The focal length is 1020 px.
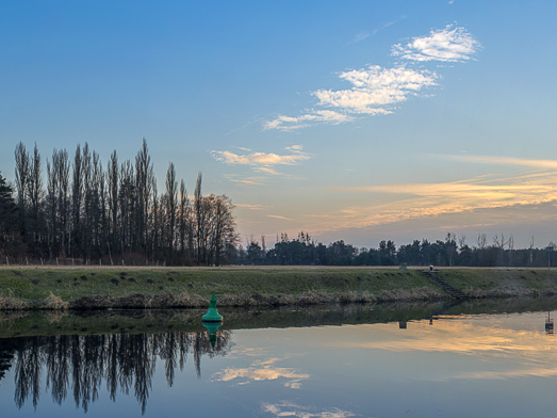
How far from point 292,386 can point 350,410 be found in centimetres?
214

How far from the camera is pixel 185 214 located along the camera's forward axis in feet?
254

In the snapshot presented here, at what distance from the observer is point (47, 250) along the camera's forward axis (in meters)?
63.2

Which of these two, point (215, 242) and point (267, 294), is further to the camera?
point (215, 242)

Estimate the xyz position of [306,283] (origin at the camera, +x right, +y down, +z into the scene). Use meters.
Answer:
(0.79, 2.99, 43.43)

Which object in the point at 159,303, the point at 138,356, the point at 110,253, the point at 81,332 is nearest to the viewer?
the point at 138,356

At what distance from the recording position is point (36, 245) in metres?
63.8

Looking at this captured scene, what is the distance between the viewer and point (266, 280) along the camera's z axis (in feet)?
141

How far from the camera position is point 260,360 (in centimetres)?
1832

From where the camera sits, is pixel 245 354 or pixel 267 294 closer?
pixel 245 354

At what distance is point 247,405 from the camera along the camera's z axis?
42.0 feet

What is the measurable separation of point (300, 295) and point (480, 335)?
15436mm

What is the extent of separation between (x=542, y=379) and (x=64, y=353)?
306 inches

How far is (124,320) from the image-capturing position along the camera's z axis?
28.6 meters

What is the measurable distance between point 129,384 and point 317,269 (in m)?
36.0

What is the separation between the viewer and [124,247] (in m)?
70.9

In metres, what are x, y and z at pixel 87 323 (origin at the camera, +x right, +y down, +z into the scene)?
(-5.03, 3.05, 26.96)

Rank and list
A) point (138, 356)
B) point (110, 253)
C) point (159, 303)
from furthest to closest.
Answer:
1. point (110, 253)
2. point (159, 303)
3. point (138, 356)

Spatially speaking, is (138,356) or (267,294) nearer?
(138,356)

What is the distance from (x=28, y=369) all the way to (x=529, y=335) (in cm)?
1380

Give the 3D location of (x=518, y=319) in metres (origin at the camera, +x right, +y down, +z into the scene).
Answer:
(6.49, 3.21, 33.26)

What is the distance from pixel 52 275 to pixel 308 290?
34.4 ft

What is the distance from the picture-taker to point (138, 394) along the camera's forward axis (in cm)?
1352
